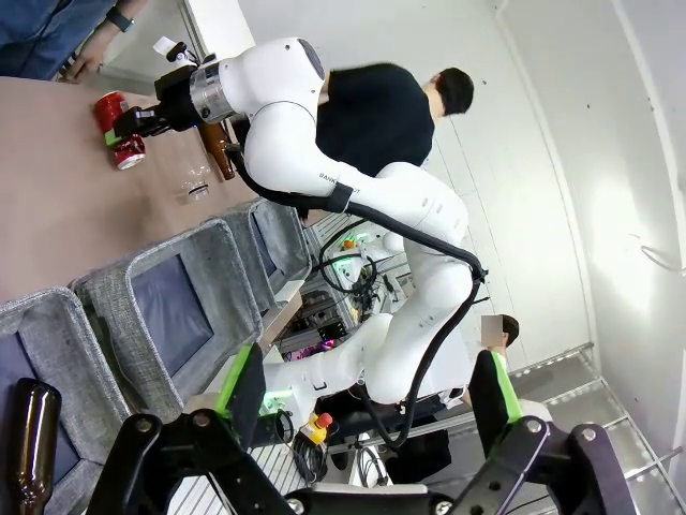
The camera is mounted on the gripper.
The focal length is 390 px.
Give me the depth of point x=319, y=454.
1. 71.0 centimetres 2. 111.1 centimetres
2.
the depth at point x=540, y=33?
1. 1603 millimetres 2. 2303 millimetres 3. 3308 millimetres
2.
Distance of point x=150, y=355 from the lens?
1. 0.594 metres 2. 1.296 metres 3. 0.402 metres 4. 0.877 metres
3.
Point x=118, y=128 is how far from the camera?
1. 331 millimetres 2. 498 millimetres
2.
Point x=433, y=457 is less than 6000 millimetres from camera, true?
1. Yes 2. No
1.
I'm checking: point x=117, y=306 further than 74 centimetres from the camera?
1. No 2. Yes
1.
